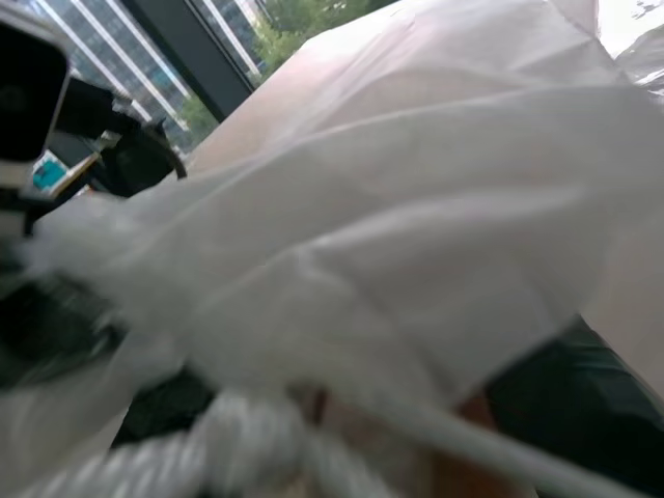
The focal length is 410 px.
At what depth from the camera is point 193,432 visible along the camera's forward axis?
0.077 metres

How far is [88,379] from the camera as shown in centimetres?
9.7

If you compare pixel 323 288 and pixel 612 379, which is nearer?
pixel 612 379

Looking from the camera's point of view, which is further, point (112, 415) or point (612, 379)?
point (112, 415)

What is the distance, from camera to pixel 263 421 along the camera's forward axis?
0.070 m

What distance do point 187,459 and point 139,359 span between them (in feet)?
0.109

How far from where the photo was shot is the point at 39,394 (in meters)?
0.123

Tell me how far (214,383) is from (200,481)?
0.75 inches

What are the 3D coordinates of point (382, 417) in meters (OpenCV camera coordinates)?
(0.011, 0.031, 0.075)

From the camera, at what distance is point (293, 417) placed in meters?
0.069

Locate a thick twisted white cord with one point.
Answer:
(239, 435)

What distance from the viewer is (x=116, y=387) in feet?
0.312

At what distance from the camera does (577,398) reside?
62mm

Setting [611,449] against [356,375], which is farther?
[356,375]

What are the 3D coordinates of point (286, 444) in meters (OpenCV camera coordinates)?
(-0.006, 0.032, 0.066)

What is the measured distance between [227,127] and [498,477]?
0.550 m

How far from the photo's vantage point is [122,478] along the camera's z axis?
0.279 feet
